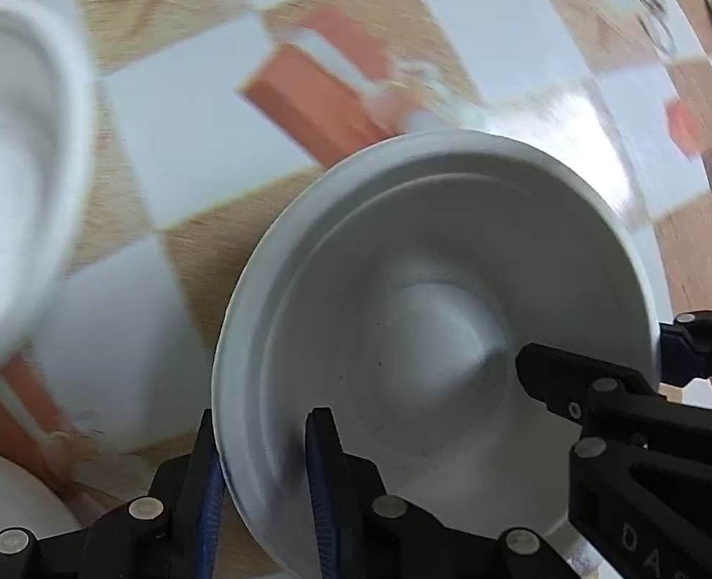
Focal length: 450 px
the white foam bowl at (436, 310) z-depth (cm) = 13.7
Euclidean point (74, 2)–the checked tablecloth at (190, 107) (cm) = 7.6
point (213, 16) depth estimate (cm) = 13.1
camera range to the checked tablecloth at (190, 107) (cm) = 13.0
point (193, 94) z distance from camera (cm) = 13.0
camera range to point (336, 341) (cm) = 12.8
